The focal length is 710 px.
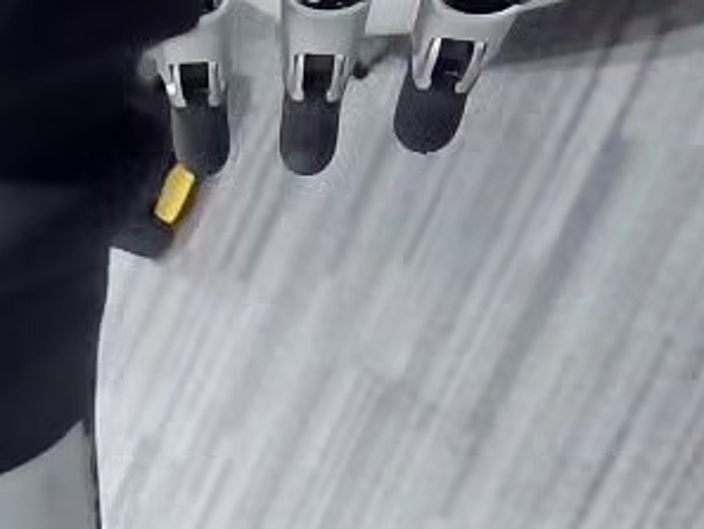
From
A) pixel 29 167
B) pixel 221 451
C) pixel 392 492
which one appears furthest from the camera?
pixel 221 451

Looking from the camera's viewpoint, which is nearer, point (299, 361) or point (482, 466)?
point (482, 466)

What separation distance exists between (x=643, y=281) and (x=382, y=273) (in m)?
0.34

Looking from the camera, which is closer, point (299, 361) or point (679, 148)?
point (679, 148)

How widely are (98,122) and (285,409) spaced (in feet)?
3.35

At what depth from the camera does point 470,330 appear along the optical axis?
868mm

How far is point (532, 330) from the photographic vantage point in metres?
0.81

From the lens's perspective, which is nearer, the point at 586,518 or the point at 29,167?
the point at 29,167

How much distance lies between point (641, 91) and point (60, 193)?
33.83 inches

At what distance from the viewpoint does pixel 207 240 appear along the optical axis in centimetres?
135.8

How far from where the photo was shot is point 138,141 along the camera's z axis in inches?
2.11

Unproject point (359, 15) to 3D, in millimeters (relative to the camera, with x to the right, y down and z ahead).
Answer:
(1, -47, 139)

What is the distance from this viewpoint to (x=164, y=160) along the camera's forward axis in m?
0.06

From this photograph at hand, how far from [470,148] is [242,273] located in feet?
1.52

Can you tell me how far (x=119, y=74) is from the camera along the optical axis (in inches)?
1.96

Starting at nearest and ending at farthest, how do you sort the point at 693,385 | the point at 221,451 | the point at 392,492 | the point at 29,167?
the point at 29,167 < the point at 693,385 < the point at 392,492 < the point at 221,451

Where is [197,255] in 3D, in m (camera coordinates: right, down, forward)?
(-0.300, -0.021, 1.372)

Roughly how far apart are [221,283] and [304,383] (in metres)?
0.33

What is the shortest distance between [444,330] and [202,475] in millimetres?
495

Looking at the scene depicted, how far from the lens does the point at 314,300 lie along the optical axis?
107.9 cm

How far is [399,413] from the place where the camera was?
2.938 feet

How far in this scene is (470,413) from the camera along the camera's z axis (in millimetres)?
829

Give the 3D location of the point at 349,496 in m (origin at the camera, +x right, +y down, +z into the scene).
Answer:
(-0.004, 0.291, 0.903)
